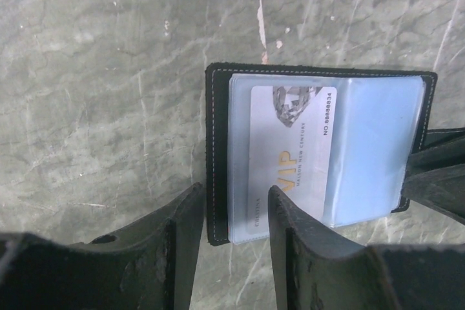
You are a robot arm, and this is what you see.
how far do I still have to push forward to be even with the card holder @ (220, 71)
Answer in millimetres. About 43 mm
What is the lateral distance, with direction, from the gripper tips to the card holder @ (220, 71)? Answer in millimetres. 8 mm left
